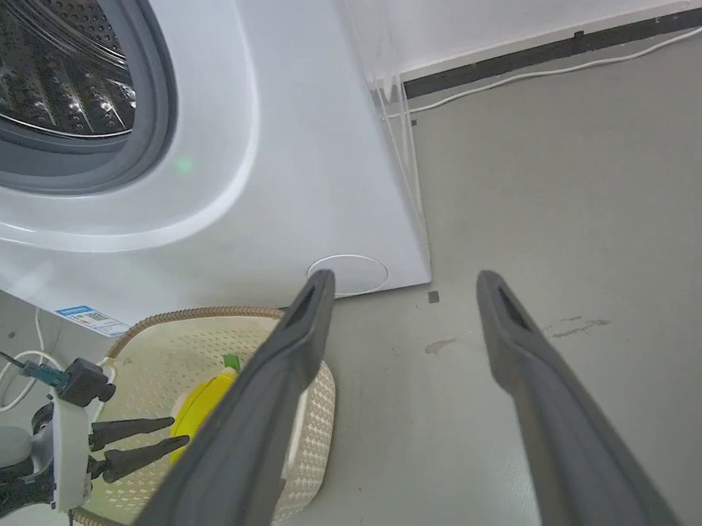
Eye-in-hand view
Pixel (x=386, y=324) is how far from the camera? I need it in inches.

21.9 inches

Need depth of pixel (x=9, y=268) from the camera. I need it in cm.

51.4 centimeters

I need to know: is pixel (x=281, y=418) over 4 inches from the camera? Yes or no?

no

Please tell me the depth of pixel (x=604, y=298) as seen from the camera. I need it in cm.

46.0 centimeters

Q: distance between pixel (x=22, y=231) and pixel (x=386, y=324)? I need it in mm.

480 millimeters

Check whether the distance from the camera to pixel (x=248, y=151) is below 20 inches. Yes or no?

yes

